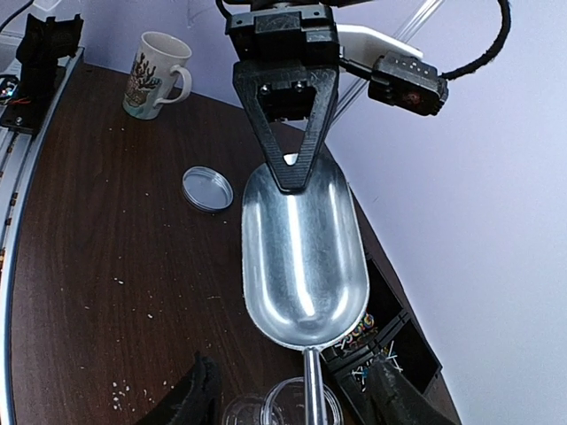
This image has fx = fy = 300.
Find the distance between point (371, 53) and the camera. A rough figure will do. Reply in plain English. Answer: About 179 millimeters from the camera.
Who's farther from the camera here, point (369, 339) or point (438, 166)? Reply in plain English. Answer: Point (438, 166) sits farther back.
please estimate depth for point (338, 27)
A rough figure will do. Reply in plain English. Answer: About 169 millimeters from the camera.
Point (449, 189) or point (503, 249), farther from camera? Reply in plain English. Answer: That would be point (449, 189).
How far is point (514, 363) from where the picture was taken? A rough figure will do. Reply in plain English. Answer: Depth: 430 millimeters.
